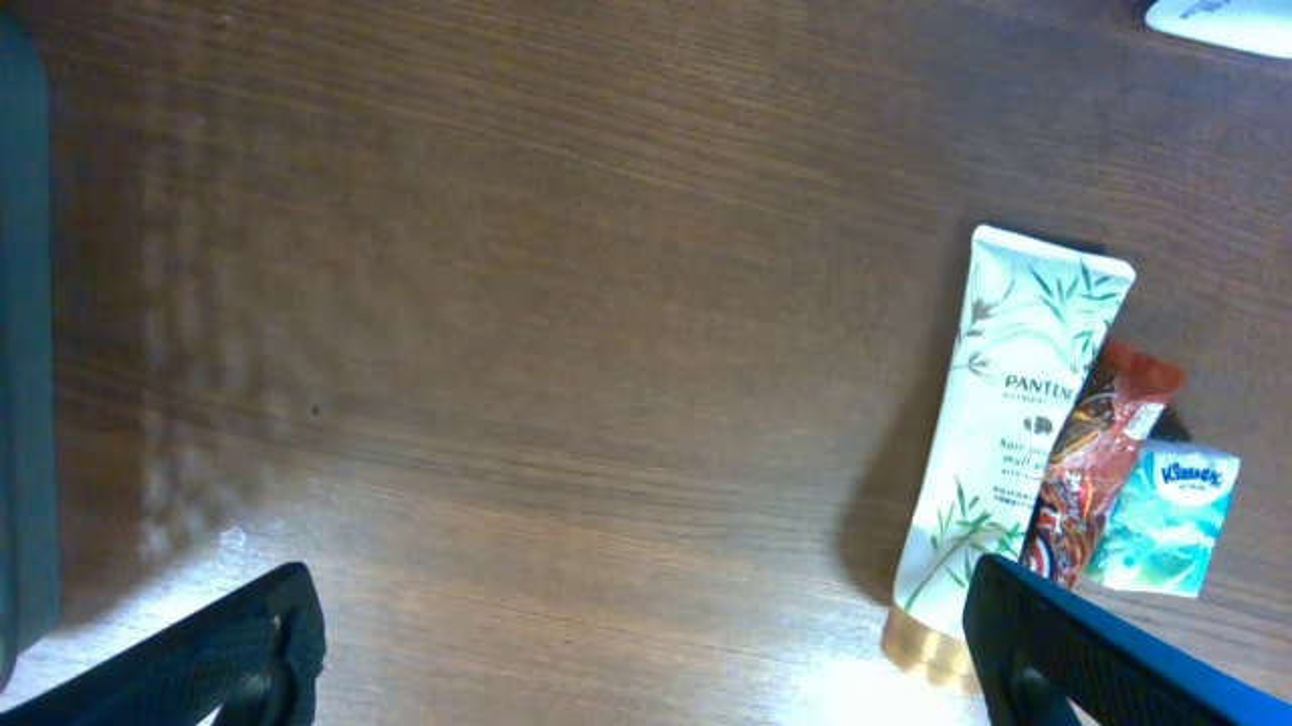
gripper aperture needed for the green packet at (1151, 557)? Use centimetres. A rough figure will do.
5 cm.
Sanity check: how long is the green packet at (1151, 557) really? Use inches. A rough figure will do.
3 in.
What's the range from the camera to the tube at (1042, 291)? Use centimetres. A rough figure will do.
30 cm.
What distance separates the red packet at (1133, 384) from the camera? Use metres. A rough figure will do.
0.29 m.
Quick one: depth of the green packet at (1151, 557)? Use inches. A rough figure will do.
12 in.
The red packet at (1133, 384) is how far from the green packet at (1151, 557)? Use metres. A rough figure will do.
0.09 m.
